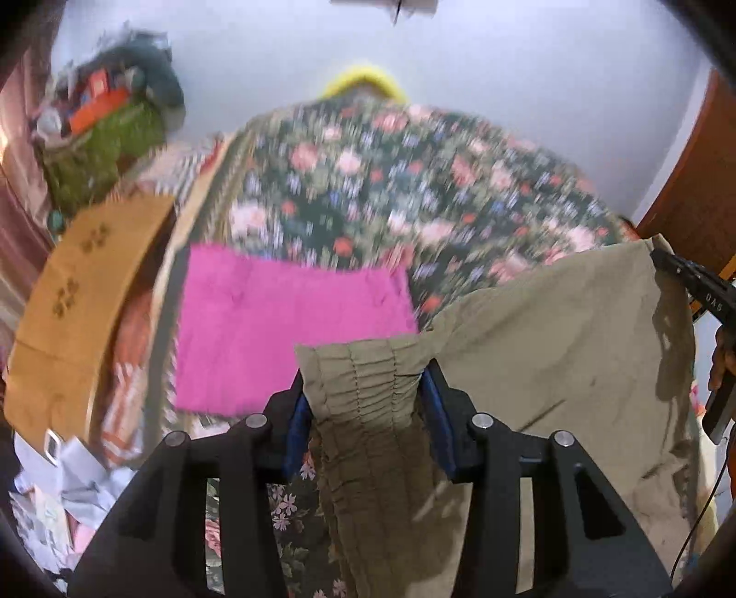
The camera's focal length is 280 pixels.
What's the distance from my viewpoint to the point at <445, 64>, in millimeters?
868 millimeters
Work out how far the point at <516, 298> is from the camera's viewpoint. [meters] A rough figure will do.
0.15 meters
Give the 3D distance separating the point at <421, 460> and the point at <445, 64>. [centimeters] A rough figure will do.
133 centimeters
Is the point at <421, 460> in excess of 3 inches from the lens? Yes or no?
yes
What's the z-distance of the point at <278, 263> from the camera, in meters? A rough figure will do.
0.31 meters
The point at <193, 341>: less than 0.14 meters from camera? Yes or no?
no
